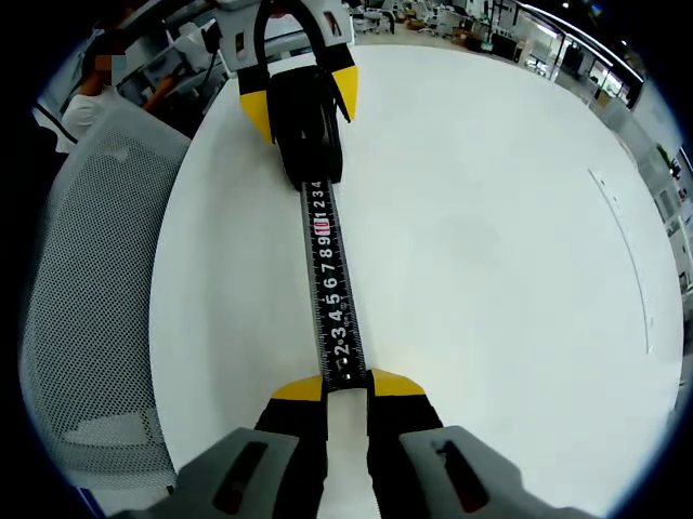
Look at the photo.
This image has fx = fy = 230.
how wide the black tape measure seen at column 342, row 362 is?
(1) 3.6 centimetres (2) 5.4 centimetres (3) 2.3 centimetres
3
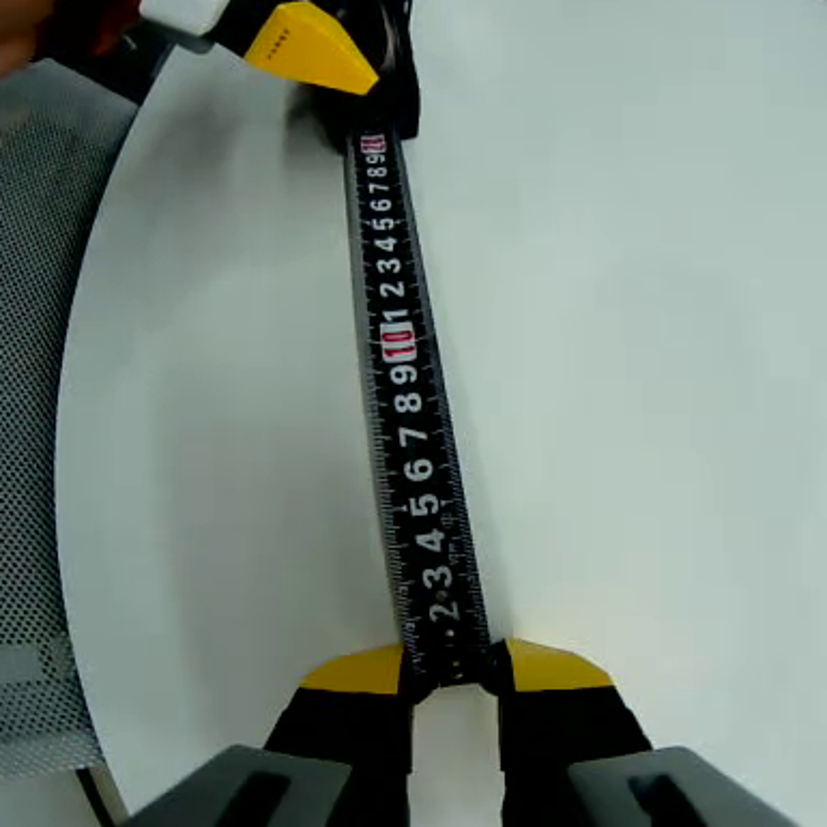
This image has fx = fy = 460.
how wide the black plastic tape measure seen at column 422, row 510 is?
(1) 0.5 centimetres (2) 1.0 centimetres (3) 4.4 centimetres (4) 2.1 centimetres
4
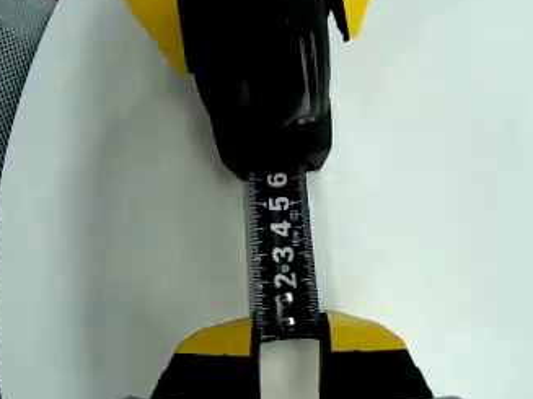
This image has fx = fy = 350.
how wide the numbered blade seen at column 286, row 308 is?
(1) 2.3 centimetres (2) 1.1 centimetres
1
